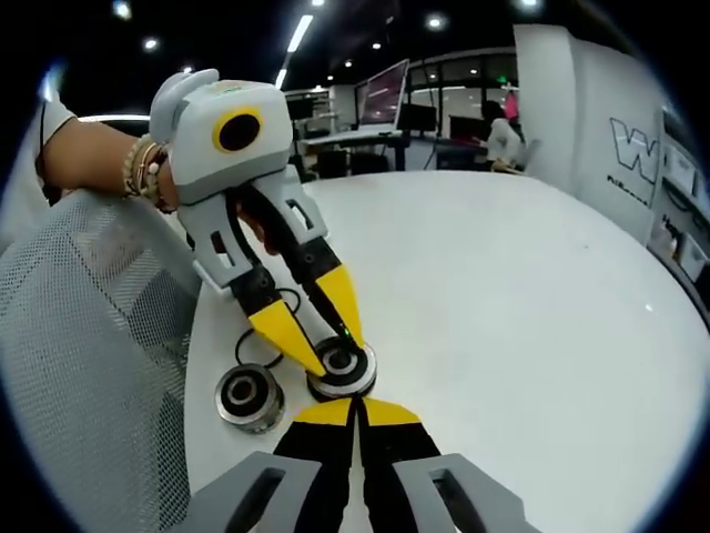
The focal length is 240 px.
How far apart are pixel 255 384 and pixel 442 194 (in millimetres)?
453

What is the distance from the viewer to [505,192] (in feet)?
1.594

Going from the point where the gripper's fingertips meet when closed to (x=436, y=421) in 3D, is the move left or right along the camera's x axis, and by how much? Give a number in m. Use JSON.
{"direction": "right", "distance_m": 0.042}

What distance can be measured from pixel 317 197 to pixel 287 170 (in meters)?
0.299

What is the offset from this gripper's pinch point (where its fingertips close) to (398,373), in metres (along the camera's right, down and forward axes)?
(0.022, -0.003, 0.017)

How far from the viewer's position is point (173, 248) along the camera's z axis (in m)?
0.226

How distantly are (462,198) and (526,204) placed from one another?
0.601 ft

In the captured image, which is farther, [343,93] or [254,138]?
[343,93]

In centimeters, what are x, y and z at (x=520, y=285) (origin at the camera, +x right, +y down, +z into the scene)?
(17.1, 0.4, 20.4)

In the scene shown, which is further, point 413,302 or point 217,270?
point 413,302

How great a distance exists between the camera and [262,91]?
8.6 centimetres

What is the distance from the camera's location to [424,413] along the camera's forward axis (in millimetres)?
119

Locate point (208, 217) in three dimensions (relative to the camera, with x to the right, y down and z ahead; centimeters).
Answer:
(-8.9, -3.9, 11.5)

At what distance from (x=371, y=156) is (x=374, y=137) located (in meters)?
1.839

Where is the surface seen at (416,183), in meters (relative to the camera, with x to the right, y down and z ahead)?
(0.134, -0.226, 0.492)

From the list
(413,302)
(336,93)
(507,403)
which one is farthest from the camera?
(336,93)

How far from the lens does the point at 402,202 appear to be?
389 mm

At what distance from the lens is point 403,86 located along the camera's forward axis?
46.2cm

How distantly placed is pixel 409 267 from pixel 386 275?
29mm

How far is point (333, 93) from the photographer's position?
12.423 feet

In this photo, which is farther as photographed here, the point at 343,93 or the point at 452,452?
the point at 343,93

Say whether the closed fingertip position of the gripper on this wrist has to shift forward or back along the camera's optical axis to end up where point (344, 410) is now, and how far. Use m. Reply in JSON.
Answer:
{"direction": "back", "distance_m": 0.034}

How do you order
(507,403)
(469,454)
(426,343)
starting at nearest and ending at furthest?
1. (469,454)
2. (507,403)
3. (426,343)

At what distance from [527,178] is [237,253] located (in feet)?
3.589

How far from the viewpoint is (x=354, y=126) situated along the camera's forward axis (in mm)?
4268

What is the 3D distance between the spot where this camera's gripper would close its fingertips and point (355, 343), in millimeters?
28

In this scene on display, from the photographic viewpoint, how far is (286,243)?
13.8 centimetres
